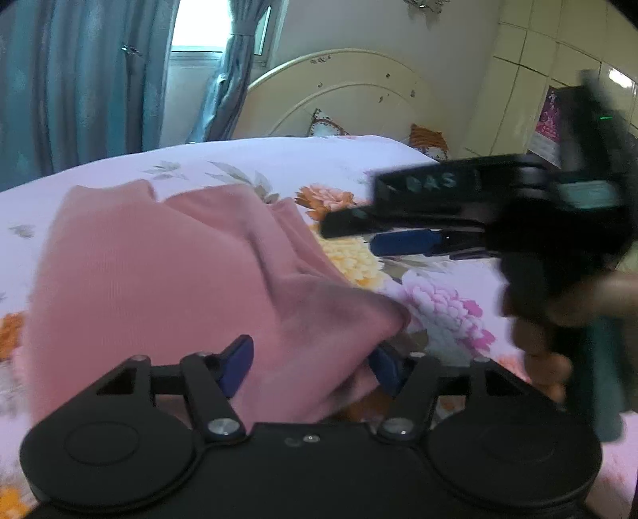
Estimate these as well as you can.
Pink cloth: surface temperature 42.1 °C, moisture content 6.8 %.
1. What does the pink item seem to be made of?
Soft fabric
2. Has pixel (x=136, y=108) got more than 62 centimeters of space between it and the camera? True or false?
True.
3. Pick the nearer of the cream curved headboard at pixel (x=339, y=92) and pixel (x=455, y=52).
The cream curved headboard at pixel (x=339, y=92).
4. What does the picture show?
A black gripper faces a crumpled pink cloth on a bed with floral bedding, while a hand holds a dark device on the right, with a cream headboard and blue curtains behind.
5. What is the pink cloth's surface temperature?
The pink cloth's surface temperature is 42.1 °C.
